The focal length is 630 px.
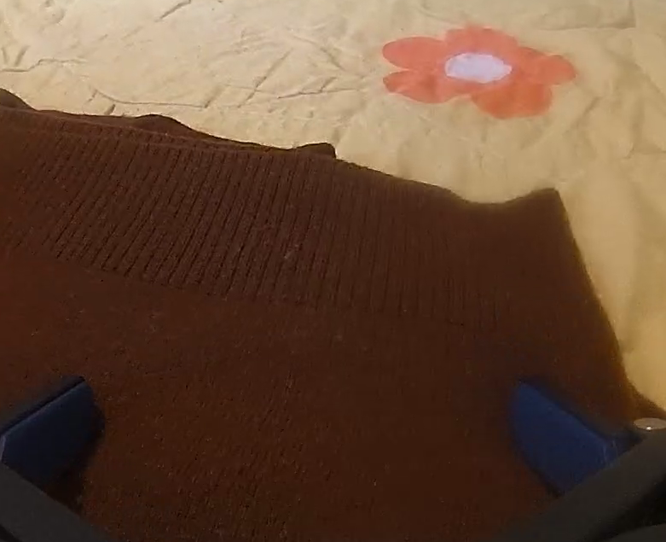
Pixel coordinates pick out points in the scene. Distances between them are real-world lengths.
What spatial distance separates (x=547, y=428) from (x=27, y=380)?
0.376 ft

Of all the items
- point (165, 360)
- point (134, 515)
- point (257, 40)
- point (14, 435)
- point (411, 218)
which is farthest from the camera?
point (257, 40)

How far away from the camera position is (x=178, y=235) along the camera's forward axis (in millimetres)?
174

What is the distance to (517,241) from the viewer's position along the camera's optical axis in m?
0.185

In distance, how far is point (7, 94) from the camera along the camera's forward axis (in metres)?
0.272

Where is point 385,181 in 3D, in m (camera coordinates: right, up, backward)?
(0.018, 0.029, -0.210)

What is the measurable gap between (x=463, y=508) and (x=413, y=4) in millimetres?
316

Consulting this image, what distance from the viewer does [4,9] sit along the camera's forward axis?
14.78 inches

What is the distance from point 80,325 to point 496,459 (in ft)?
0.339

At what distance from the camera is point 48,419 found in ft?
0.342

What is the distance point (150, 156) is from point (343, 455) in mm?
136

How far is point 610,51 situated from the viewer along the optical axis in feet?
1.007

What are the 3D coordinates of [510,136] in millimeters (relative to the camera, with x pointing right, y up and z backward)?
(71, 53, -244)

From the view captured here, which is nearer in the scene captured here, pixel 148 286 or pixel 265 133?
pixel 148 286

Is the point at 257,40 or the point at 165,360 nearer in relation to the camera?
the point at 165,360

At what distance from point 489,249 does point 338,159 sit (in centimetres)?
6.8

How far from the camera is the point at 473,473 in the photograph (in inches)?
4.83

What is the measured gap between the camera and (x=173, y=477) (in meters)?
0.121

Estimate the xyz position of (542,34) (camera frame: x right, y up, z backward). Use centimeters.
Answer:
(11.7, 12.9, -32.3)

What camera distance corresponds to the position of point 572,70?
288mm

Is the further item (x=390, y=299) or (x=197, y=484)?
(x=390, y=299)

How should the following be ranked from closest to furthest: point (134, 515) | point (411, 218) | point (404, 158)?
point (134, 515) < point (411, 218) < point (404, 158)

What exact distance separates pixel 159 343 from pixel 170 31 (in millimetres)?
245
